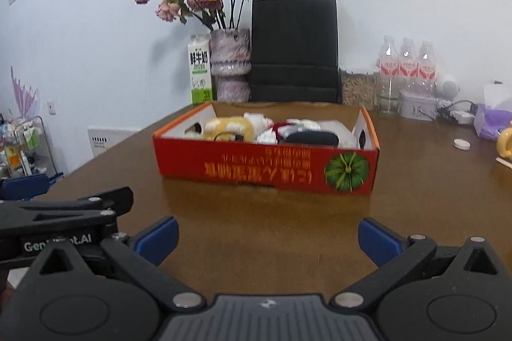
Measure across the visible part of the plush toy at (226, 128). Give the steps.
Physical size ≈ 9.5 cm
Edges: (204, 127), (254, 130)
Size in the image = √((254 − 204)² + (130 − 127)²) = 50 px
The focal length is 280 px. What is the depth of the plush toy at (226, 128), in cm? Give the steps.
Distance = focal length × physical size / size in the image = 280 × 9.5 / 50 = 53.2 cm
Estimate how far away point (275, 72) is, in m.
0.786
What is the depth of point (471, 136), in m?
0.565
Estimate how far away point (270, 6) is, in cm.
72.1
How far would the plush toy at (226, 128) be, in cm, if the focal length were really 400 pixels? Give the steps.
Distance = focal length × physical size / size in the image = 400 × 9.5 / 50 = 76.0 cm
